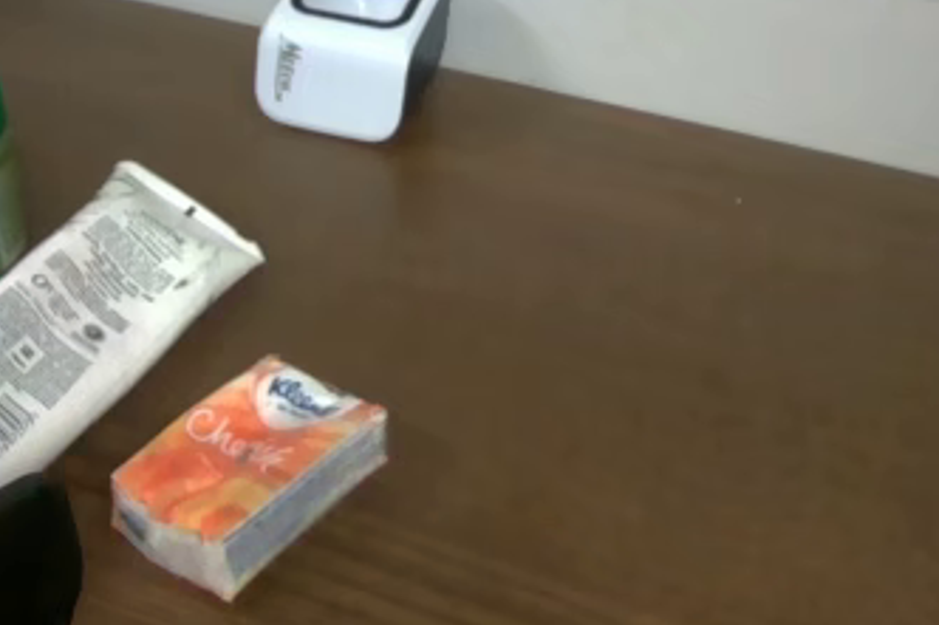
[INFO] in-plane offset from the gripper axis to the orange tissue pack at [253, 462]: 9 centimeters left / 12 centimeters down
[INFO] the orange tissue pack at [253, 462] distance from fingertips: 21 centimeters
